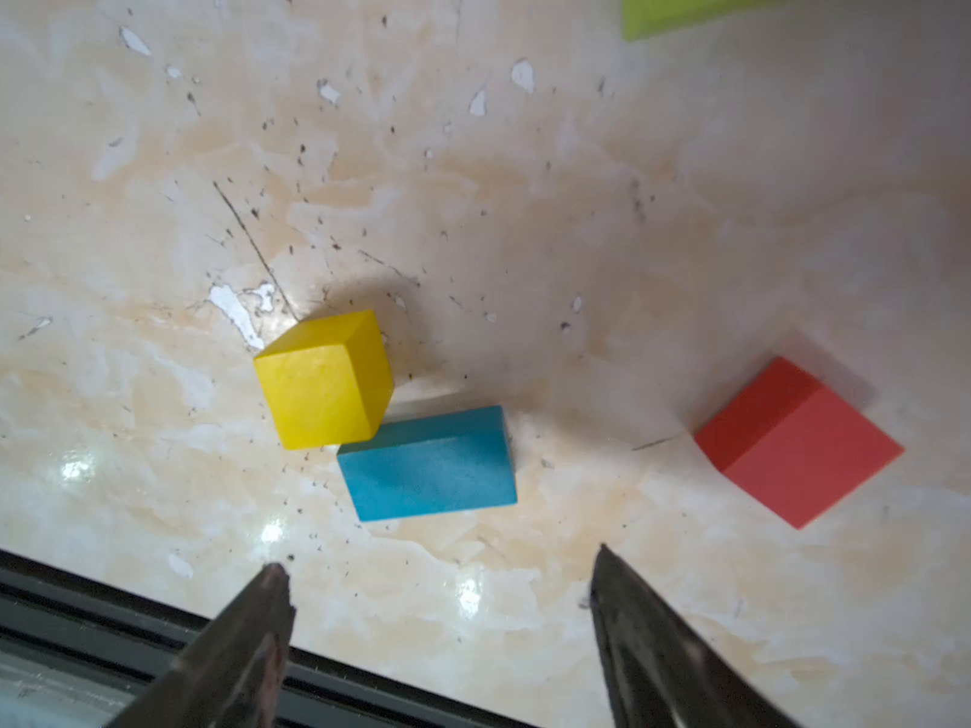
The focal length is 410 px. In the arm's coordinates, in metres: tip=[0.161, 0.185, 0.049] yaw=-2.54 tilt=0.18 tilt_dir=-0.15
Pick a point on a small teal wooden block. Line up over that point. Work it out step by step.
Small teal wooden block: at (429, 464)
Spot straight below the gripper: (457, 506)
Gap right in the image ≈ -0.008 m
Gap up in the image ≈ 0.013 m
Image right, in the arm's axes = (cos(yaw), sin(yaw)) = (cos(-2.54), sin(-2.54)) = (-0.824, -0.566)
Image up, in the arm's axes = (-sin(yaw), cos(yaw)) = (0.566, -0.824)
Move = gap right · image right + gap up · image up = -0.008 · (-0.824, -0.566) + 0.013 · (0.566, -0.824) = (0.014, -0.006) m
New position = tip + move = (0.161, 0.185) + (0.014, -0.006) = (0.175, 0.179) m
Length of the move = √(0.014² + (-0.006)²) = 0.015 m
Lined up already (within 0.02 m)? 0.015 < 0.02, so yes
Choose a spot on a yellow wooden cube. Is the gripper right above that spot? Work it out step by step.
Yellow wooden cube: at (323, 378)
Spot straight below the gripper: (457, 506)
Gap right in the image ≈ -0.032 m
Gap up in the image ≈ 0.041 m
Image right, in the arm's axes = (cos(yaw), sin(yaw)) = (cos(-2.54), sin(-2.54)) = (-0.824, -0.566)
Image up, in the arm's axes = (-sin(yaw), cos(yaw)) = (0.566, -0.824)
Move = gap right · image right + gap up · image up = -0.032 · (-0.824, -0.566) + 0.041 · (0.566, -0.824) = (0.050, -0.016) m
New position = tip + move = (0.161, 0.185) + (0.050, -0.016) = (0.211, 0.169) m
Length of the move = √(0.050² + (-0.016)²) = 0.052 m
Lined up (within 0.02 m)? 0.052 ≥ 0.02, so no
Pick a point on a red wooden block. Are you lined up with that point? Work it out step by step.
Red wooden block: at (797, 441)
Spot straight below the gripper: (457, 506)
Gap right in the image ≈ 0.082 m
Gap up in the image ≈ 0.028 m
Image right, in the arm's axes = (cos(yaw), sin(yaw)) = (cos(-2.54), sin(-2.54)) = (-0.824, -0.566)
Image up, in the arm's axes = (-sin(yaw), cos(yaw)) = (0.566, -0.824)
Move = gap right · image right + gap up · image up = 0.082 · (-0.824, -0.566) + 0.028 · (0.566, -0.824) = (-0.052, -0.069) m
New position = tip + move = (0.161, 0.185) + (-0.052, -0.069) = (0.109, 0.116) m
Length of the move = √((-0.052)² + (-0.069)²) = 0.086 m
Lined up (within 0.02 m)? 0.086 ≥ 0.02, so no
